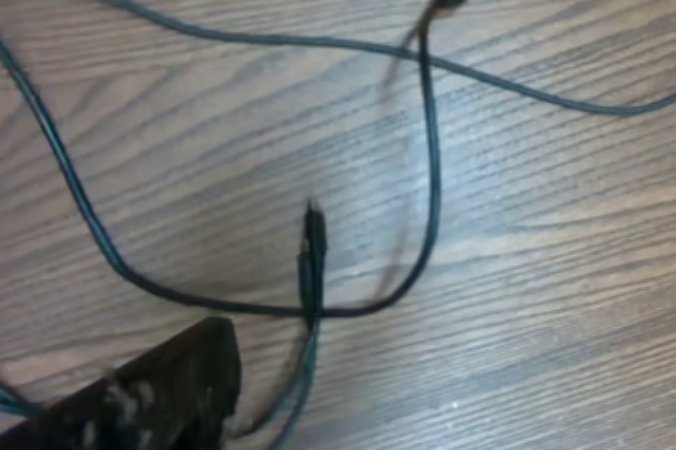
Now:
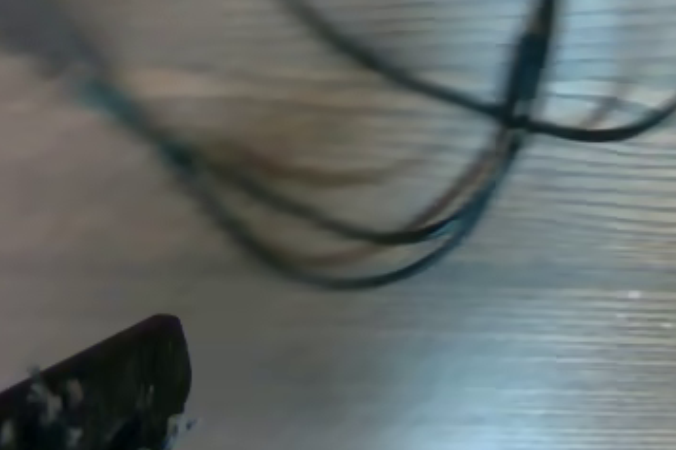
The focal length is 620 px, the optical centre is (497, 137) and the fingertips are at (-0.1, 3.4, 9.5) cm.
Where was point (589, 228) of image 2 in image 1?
[403, 366]
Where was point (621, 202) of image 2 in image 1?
[420, 339]
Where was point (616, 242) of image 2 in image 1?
[427, 369]
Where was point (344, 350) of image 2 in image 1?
out of view
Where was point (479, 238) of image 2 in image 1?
[318, 402]
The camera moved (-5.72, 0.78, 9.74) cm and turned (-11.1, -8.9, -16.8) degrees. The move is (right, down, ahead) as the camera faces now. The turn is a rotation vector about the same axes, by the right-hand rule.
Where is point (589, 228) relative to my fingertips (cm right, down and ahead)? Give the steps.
Same point in image 1: (403, 366)
Lens distortion: small
Corrected for the turn = (403, 366) rotated by (11.1, 8.9, 16.8) degrees = (460, 215)
Parallax in x = 460 − 589 = -129 px
Pixels from centre = 460 − 497 = -37 px
Depth = (focal length × move right − pixels from centre × move ahead) ÷ parallax = (620 × (-5.72) − (-37) × 9.74) ÷ (-129) = (-3546.4 − (-360.38)) ÷ (-129) = -3186.02 ÷ (-129) = 24.7 cm
Right of the camera = (x − centre x) × depth ÷ focal length = (589 − 497) × 24.7 ÷ 620 = 3.7 cm
Down from the camera = (y − centre y) × depth ÷ focal length = (228 − 137) × 24.7 ÷ 620 = 3.6 cm
Offset = (right, down, depth) − fingertips = (3.7, 3.6, 24.7) − (-0.1, 3.4, 9.5) = (3.8, 0.2, 15.2) cm
Between the fingers? no
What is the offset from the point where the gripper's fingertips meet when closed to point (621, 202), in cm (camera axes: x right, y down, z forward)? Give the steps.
Same point in image 1: (420, 339)
Lens distortion: small
Corrected for the turn = (420, 339) rotated by (11.1, 8.9, 16.8) degrees = (482, 197)
Parallax in x = 482 − 621 = -139 px
Pixels from centre = 482 − 497 = -15 px
Depth = (focal length × move right − pixels from centre × move ahead) ÷ parallax = (620 × (-5.72) − (-15) × 9.74) ÷ (-139) = (-3546.4 − (-146.1)) ÷ (-139) = -3400.3 ÷ (-139) = 24.5 cm
Right of the camera = (x − centre x) × depth ÷ focal length = (621 − 497) × 24.5 ÷ 620 = 4.9 cm
Down from the camera = (y − centre y) × depth ÷ focal length = (202 − 137) × 24.5 ÷ 620 = 2.6 cm
Offset = (right, down, depth) − fingertips = (4.9, 2.6, 24.5) − (-0.1, 3.4, 9.5) = (5.0, -0.8, 15.0) cm
Between the fingers? no
